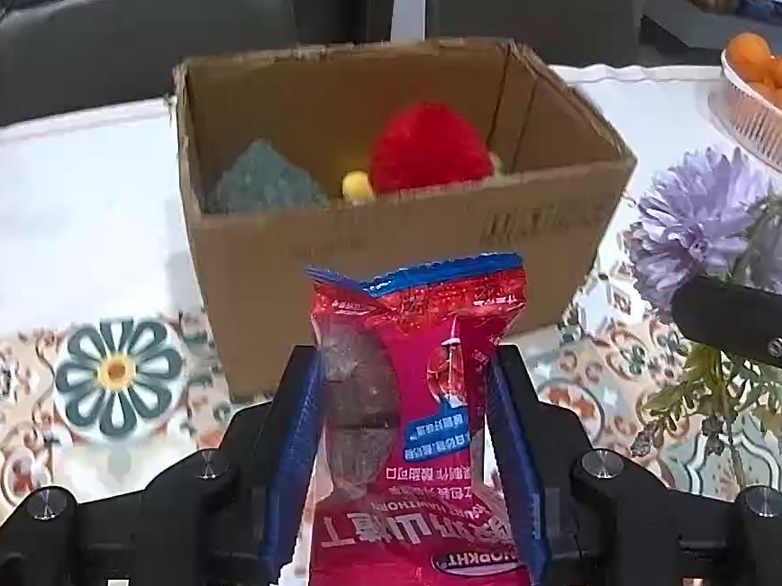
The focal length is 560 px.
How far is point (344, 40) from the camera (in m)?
1.699
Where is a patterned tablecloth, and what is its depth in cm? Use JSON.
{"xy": [112, 375], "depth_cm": 31.3}
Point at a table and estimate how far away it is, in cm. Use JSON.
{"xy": [68, 185], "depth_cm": 43.8}
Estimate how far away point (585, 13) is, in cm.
74.5
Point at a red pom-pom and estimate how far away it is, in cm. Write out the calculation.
Location: (429, 147)
Edge pixels: (369, 154), (480, 136)
Span in the image = sqrt((480 - 369)^2 + (154 - 136)^2) = 112 px
Actual span ≈ 6.9 cm
Distance = focal length * actual span / span in the image = 560 * 6.9 / 112 = 34.5 cm
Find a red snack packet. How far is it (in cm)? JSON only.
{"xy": [419, 419], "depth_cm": 9.7}
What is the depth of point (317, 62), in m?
0.335
